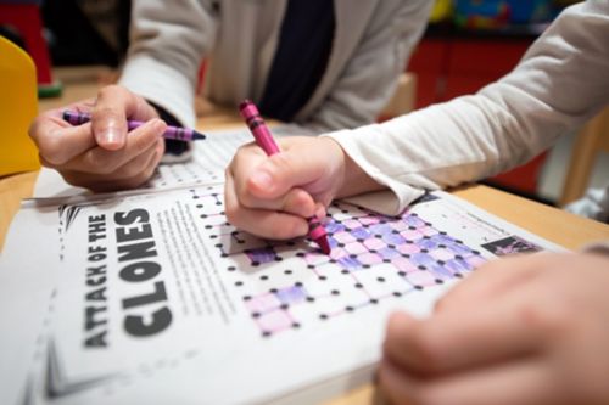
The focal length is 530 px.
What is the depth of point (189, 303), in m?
0.194
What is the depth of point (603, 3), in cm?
29.1
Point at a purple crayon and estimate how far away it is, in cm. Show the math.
Location: (273, 150)
Edges: (244, 101), (329, 253)
Size in the image = sqrt((329 - 244)^2 + (253 - 101)^2) = 174 px
True size: about 8.3 cm
Distance = focal length * true size / size in the image = 530 * 8.3 / 174 = 25.3 cm
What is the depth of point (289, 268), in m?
0.217
